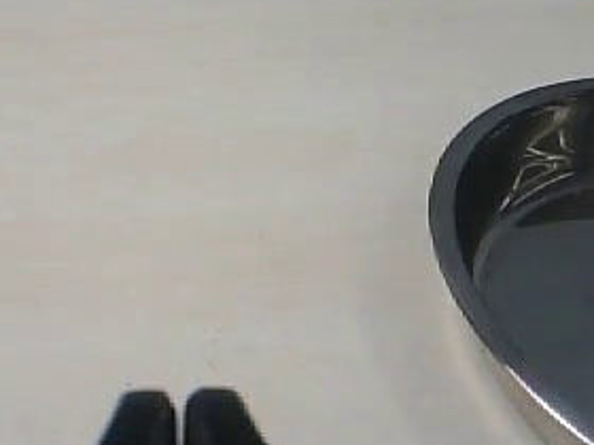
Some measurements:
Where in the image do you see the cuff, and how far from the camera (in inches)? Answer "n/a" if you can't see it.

n/a

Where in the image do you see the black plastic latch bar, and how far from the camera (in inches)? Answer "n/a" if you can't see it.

n/a

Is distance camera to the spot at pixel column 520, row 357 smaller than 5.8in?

no

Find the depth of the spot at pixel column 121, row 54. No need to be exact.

19in

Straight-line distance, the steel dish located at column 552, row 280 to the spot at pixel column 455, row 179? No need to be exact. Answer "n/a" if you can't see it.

2in

